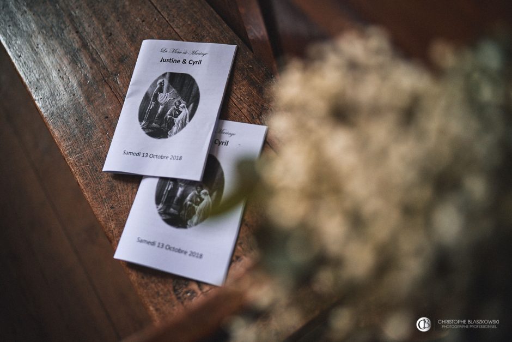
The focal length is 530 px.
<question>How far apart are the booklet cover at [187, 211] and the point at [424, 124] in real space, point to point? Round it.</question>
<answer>around 34 centimetres</answer>
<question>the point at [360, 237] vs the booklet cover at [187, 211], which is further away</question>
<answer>the booklet cover at [187, 211]</answer>
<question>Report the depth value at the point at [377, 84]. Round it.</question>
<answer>around 47 centimetres</answer>
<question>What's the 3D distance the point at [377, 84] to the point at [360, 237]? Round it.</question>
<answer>around 14 centimetres</answer>
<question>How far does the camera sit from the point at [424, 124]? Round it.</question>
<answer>around 44 centimetres</answer>
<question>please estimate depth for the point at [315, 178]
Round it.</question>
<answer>around 47 centimetres</answer>
